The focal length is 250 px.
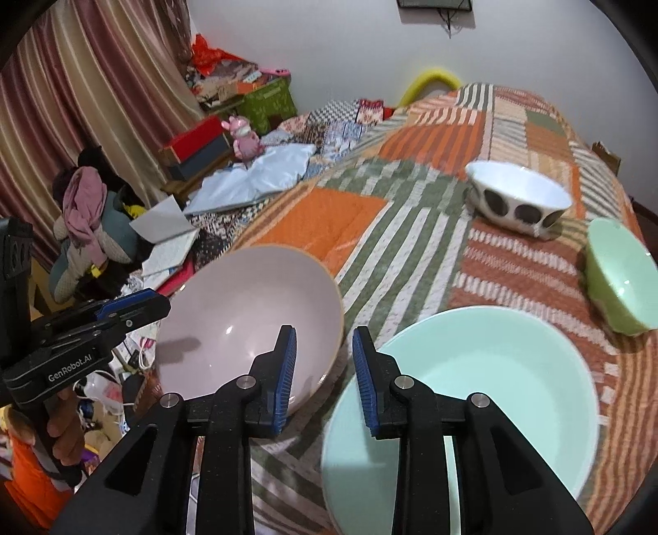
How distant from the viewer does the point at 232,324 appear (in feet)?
0.683

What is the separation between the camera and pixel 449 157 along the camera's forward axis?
0.336m

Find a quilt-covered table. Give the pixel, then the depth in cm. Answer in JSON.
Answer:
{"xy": [411, 214], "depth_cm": 27.3}

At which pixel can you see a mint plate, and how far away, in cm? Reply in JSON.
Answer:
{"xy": [507, 370], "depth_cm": 13.0}

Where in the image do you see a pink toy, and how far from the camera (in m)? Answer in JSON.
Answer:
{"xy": [245, 136], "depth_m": 0.893}

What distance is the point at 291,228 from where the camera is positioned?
30.3 cm

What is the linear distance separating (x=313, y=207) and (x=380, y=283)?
0.151 m

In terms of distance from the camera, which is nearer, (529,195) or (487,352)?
(487,352)

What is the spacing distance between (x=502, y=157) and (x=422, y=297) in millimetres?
337

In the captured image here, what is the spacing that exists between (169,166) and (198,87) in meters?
0.920

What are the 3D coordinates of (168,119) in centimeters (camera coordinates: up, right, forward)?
(100.0, -99.4, 120.4)

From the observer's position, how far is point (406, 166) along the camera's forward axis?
35.0 centimetres

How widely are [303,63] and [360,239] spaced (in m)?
1.697

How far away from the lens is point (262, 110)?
127.7 cm

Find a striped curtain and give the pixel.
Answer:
(82, 103)

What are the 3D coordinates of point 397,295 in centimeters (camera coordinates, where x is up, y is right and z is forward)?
(-1.8, 6.4, 20.6)

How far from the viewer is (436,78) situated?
1009 mm

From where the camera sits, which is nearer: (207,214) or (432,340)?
(432,340)

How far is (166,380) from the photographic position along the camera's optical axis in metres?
0.148

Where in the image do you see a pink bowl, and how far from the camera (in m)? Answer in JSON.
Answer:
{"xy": [247, 321], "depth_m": 0.210}

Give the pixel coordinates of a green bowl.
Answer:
(621, 274)

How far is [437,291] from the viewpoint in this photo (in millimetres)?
194

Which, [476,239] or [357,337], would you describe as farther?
[476,239]
